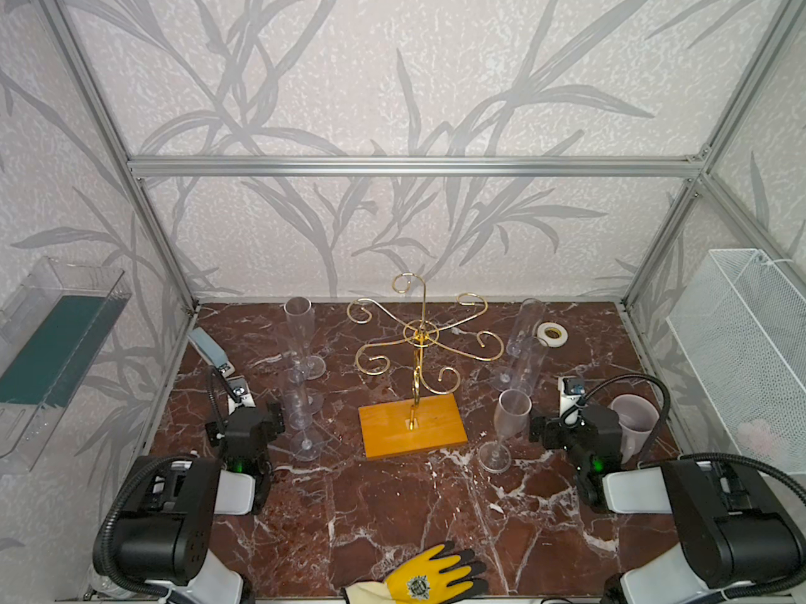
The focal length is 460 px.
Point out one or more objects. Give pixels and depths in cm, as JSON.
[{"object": "clear wine glass", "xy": [527, 344], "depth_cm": 102.2}, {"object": "clear wine glass", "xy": [526, 354], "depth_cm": 97.6}, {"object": "clear wine glass", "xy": [300, 400], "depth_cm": 84.0}, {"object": "gold wire wine glass rack", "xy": [370, 362], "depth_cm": 110.8}, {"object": "white wire mesh basket", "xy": [788, 393], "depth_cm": 64.3}, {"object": "pink item in basket", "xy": [757, 435], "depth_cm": 74.3}]
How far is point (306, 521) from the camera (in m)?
0.874
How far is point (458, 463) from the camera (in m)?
0.945
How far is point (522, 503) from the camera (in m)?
0.892
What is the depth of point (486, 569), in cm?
81.3
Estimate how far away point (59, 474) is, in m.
0.798
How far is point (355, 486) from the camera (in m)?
0.917
